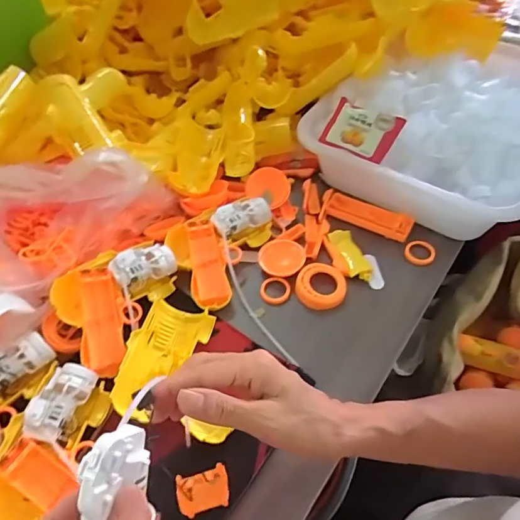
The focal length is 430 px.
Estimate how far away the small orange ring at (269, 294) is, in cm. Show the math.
Opposite edges: (259, 290), (291, 290)
Physical size ≈ 3.7 cm
Size in pixels = 291 − 259 = 32 px
Depth = focal length × physical size ÷ size in pixels = 430 × 3.7 ÷ 32 = 49.7 cm
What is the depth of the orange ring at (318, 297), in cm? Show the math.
Opposite edges: (294, 287), (347, 287)
Physical size ≈ 6.1 cm
Size in pixels = 347 − 294 = 53 px
Depth = focal length × physical size ÷ size in pixels = 430 × 6.1 ÷ 53 = 49.5 cm
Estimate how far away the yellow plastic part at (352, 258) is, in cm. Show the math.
Opposite edges: (334, 230), (366, 281)
Physical size ≈ 7.3 cm
Size in pixels = √((366 − 334)² + (281 − 230)²) = 60 px
Depth = focal length × physical size ÷ size in pixels = 430 × 7.3 ÷ 60 = 52.3 cm
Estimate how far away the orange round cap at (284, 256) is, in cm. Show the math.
Opposite edges: (257, 257), (306, 257)
Physical size ≈ 5.9 cm
Size in pixels = 306 − 257 = 49 px
Depth = focal length × physical size ÷ size in pixels = 430 × 5.9 ÷ 49 = 51.8 cm
